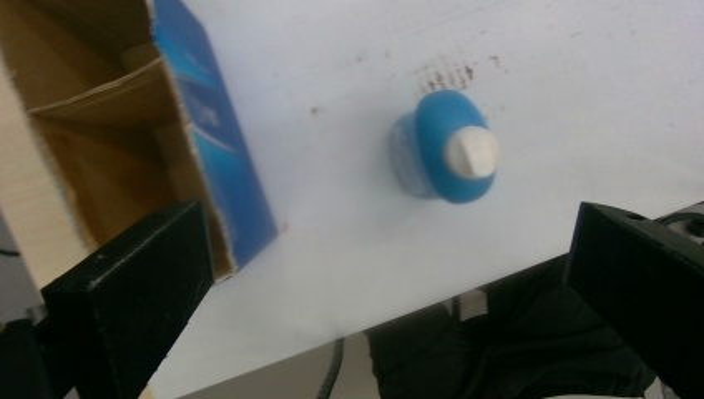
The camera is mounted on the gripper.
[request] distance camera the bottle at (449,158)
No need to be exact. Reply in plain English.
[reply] The distance between the lens and the bottle at (449,158) is 23 centimeters.
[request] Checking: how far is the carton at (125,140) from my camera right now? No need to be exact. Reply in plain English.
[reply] The carton at (125,140) is at a depth of 34 centimeters.
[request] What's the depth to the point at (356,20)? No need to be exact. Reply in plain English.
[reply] The distance between the lens and the point at (356,20) is 40 centimeters.
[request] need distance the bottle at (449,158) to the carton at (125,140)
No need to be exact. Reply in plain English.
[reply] The estimated distance from the carton at (125,140) to the bottle at (449,158) is 30 centimeters.
